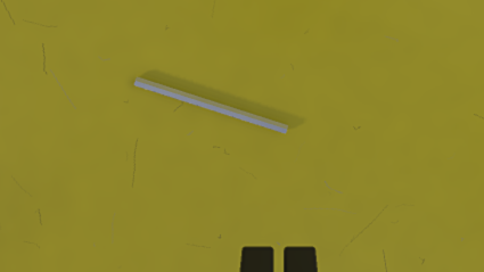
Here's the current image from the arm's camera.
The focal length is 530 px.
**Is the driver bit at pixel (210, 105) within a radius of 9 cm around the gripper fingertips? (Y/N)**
N

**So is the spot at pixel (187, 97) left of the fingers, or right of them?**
The side of the gripper that the spot at pixel (187, 97) is on is the left.

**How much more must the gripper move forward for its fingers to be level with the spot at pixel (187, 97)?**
Looking down the gripper's axis, the fingertips are behind the spot at pixel (187, 97) by 13.1 cm.

